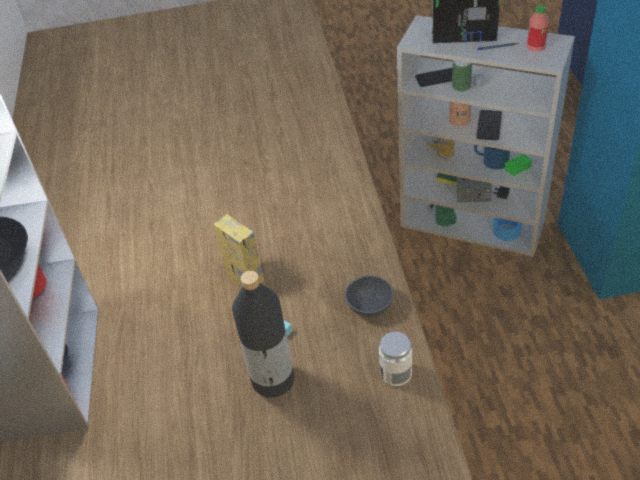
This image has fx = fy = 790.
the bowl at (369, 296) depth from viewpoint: 5.6 feet
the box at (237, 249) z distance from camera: 5.4 feet
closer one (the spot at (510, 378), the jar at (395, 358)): the jar at (395, 358)
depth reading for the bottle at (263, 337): 4.7 feet
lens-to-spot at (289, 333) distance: 5.5 feet
